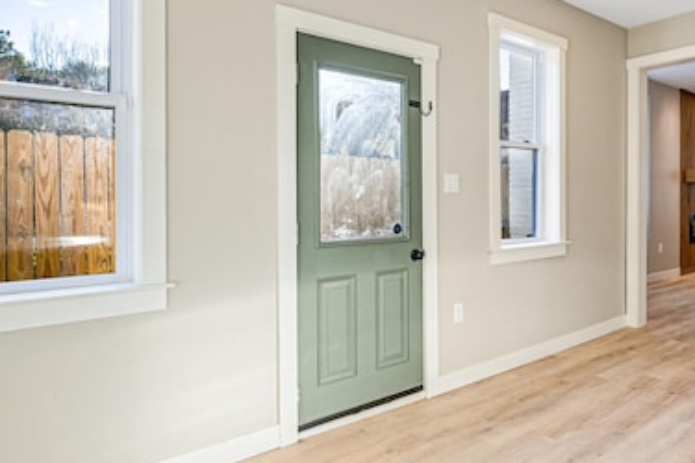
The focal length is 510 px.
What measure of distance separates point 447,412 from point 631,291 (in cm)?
260

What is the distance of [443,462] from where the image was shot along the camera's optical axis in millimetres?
2415

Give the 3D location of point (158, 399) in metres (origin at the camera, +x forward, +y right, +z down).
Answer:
(2.37, -0.77, 0.71)

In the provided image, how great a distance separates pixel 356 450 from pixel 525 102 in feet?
9.10

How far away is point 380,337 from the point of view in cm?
299

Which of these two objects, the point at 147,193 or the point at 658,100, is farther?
the point at 658,100

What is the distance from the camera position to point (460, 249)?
129 inches

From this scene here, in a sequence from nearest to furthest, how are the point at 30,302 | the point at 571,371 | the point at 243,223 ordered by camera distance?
the point at 30,302
the point at 243,223
the point at 571,371

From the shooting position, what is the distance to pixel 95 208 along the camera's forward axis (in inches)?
90.8

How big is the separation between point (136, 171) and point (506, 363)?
8.71 feet

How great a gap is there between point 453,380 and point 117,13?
8.80ft

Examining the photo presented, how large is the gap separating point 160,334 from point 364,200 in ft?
3.95

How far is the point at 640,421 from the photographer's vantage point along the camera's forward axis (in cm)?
263

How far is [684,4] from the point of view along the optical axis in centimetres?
364

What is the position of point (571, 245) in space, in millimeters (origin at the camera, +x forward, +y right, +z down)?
(3946, 1875, 116)

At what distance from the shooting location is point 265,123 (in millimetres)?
2544

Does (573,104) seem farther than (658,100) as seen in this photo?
No

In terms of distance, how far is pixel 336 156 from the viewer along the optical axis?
2.80 meters

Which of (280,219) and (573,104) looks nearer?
(280,219)

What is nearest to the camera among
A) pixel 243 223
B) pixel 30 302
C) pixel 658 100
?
pixel 30 302

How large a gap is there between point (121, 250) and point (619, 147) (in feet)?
13.3

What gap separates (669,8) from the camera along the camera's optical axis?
374 centimetres

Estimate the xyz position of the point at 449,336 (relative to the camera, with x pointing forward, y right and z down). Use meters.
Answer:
(3.25, 0.68, 0.68)
